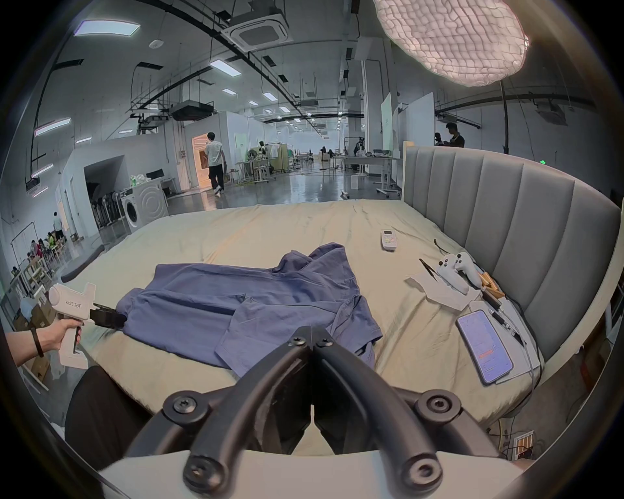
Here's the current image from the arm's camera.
Q1. is the point at (247, 138) further away than 1000 centimeters from cam
A1. No

Q2. Does the point at (184, 383) or the point at (360, 187) sit farther from the camera?
A2. The point at (360, 187)

Q3. Distance from camera to the point at (184, 221): does it exceed 200 centimeters?
A3. No

